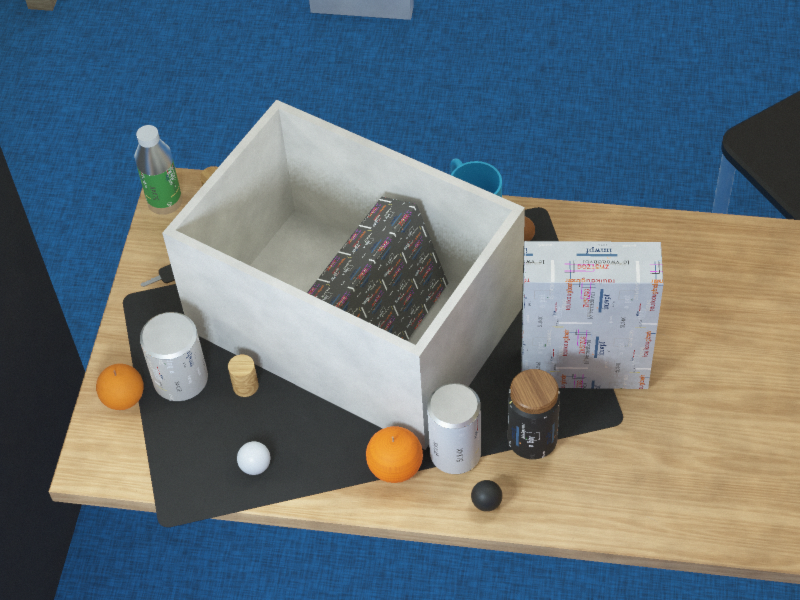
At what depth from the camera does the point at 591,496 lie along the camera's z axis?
2.05 metres

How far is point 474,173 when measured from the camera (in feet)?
7.45

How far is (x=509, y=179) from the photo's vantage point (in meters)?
3.40

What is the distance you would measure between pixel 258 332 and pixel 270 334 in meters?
0.02

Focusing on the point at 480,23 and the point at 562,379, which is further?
the point at 480,23

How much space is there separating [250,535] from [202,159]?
91.9 centimetres

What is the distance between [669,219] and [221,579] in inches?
43.72

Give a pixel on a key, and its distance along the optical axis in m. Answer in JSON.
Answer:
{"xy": [162, 276], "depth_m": 2.278}

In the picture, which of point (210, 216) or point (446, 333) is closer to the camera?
point (446, 333)

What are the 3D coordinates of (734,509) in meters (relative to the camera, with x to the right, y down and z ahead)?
(0.420, 0.263, 2.026)

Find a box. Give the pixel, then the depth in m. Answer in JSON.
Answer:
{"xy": [591, 311], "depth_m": 1.994}

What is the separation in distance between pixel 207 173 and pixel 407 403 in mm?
524

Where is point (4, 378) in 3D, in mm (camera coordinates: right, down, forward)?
(-624, 124, 2543)

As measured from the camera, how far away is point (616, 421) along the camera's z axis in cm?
210.7

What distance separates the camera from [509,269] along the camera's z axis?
2.09m

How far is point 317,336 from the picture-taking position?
2.02 meters

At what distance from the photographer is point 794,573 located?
1.97m

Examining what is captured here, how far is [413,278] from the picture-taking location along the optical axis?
84.73 inches

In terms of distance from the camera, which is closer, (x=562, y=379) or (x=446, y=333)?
(x=446, y=333)
